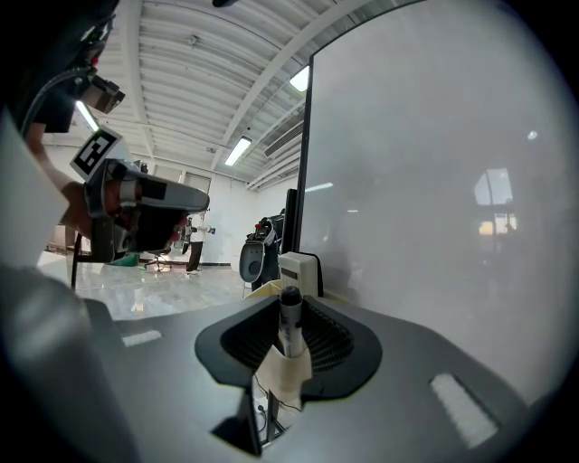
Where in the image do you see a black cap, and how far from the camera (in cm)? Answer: (290, 296), 9.7 cm
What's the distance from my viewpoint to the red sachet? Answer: I don't see the red sachet anywhere in the frame.
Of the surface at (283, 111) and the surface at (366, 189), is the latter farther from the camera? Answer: no
